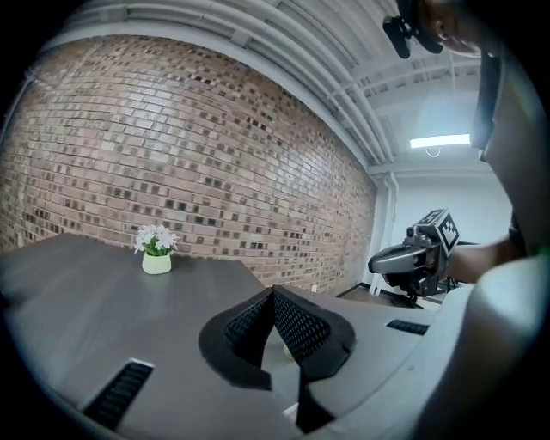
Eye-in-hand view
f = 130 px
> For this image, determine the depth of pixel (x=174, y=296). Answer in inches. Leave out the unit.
13.2
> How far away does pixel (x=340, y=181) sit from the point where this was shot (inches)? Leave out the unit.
61.6
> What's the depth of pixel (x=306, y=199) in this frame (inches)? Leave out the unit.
47.8
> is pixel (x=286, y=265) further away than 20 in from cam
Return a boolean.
True
